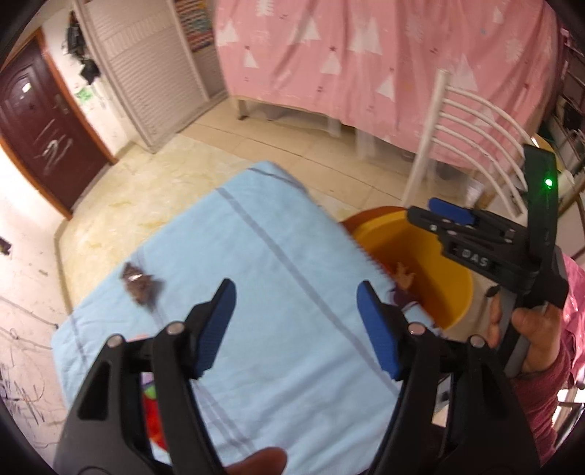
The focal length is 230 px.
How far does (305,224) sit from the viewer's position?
26.5cm

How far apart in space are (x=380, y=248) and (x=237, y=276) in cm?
32.2

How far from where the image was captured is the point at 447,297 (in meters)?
0.362

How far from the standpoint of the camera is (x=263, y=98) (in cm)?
138.8

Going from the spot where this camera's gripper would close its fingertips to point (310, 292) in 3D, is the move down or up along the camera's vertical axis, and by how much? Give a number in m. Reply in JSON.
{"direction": "down", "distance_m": 0.028}

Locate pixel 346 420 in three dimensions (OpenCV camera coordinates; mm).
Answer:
(47, 178, 151)

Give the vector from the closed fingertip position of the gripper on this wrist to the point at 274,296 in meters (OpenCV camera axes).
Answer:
(-0.022, 0.033, 0.097)

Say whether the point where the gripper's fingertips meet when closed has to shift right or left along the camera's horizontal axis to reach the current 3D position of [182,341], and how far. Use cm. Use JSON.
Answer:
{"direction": "left", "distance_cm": 4.1}

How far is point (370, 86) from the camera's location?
0.943m

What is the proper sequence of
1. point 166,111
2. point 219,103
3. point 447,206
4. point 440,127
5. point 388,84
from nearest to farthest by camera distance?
point 447,206, point 440,127, point 388,84, point 166,111, point 219,103

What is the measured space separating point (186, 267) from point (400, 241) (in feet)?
1.332

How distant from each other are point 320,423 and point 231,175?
143.7 cm

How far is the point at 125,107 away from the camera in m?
1.226

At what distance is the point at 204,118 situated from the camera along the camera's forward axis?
6.121ft

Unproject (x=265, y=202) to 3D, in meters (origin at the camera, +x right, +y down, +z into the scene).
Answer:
(-0.039, -0.036, 0.288)

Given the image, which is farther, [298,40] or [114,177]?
[114,177]

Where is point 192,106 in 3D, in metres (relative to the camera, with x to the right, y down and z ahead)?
(-1.014, -1.225, 1.798)

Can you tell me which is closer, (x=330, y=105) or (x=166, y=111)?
(x=330, y=105)

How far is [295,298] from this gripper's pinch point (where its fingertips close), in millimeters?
100

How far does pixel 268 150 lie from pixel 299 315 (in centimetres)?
143.3

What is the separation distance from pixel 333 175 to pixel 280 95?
0.655m

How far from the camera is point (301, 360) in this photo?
0.189 meters

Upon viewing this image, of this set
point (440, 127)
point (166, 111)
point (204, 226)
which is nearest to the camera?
point (204, 226)

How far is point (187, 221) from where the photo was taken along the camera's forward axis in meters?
0.289

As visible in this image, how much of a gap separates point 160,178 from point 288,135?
1049mm

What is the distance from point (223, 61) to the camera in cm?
125.7

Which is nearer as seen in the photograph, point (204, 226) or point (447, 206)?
point (447, 206)
